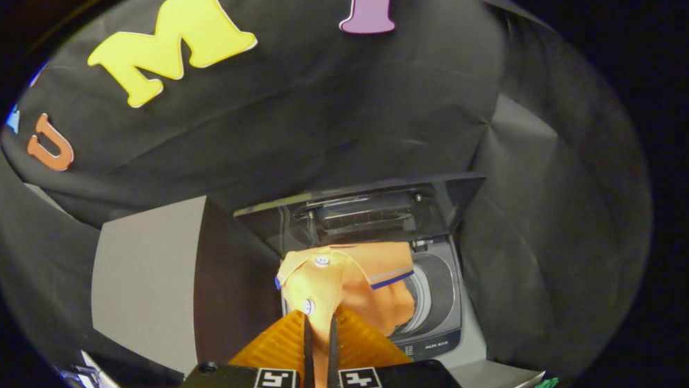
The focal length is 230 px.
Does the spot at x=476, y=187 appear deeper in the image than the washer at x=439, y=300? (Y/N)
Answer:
N
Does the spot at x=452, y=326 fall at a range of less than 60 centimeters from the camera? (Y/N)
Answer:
Y
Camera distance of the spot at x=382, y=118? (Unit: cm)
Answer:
Seen from the camera, the spot at x=382, y=118 lies at a depth of 66.7 centimeters.
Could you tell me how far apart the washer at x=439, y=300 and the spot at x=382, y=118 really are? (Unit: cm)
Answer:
As the crow flies, the washer at x=439, y=300 to the spot at x=382, y=118 is 59.6 centimeters.
